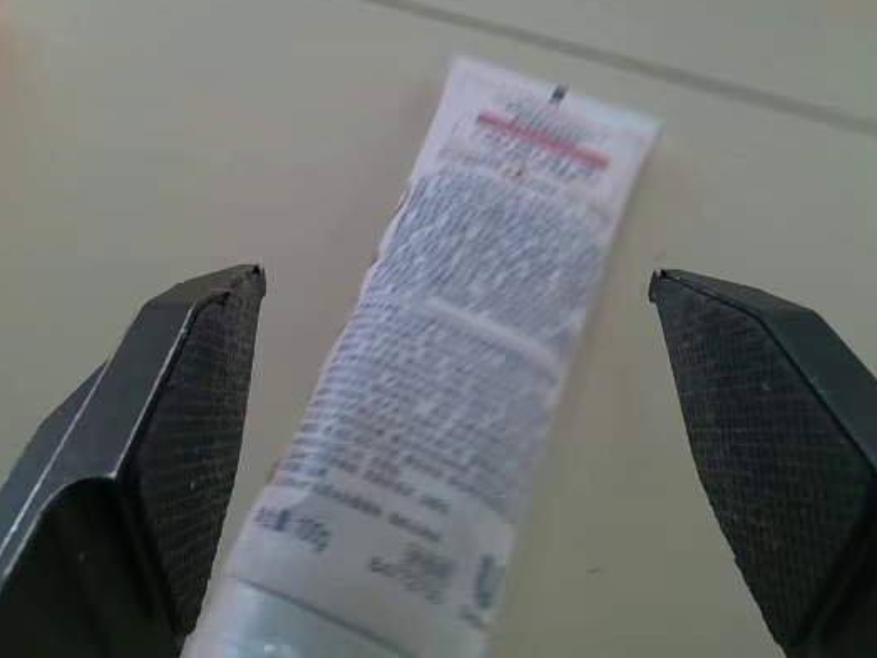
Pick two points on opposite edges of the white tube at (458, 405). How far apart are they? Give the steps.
Actual span ≈ 4.6 cm
Edge pixels: (332, 351), (544, 443)
Span in the image = sqrt((544 - 332)^2 + (443 - 351)^2) = 231 px
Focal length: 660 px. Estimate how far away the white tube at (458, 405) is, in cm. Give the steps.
Distance = focal length * actual span / span in the image = 660 * 4.6 / 231 = 13.1 cm
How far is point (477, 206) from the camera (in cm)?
16.0
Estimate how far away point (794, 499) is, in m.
0.07
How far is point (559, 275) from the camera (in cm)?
15.0
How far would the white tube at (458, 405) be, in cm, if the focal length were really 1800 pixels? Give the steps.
Distance = focal length * actual span / span in the image = 1800 * 4.6 / 231 = 35.8 cm
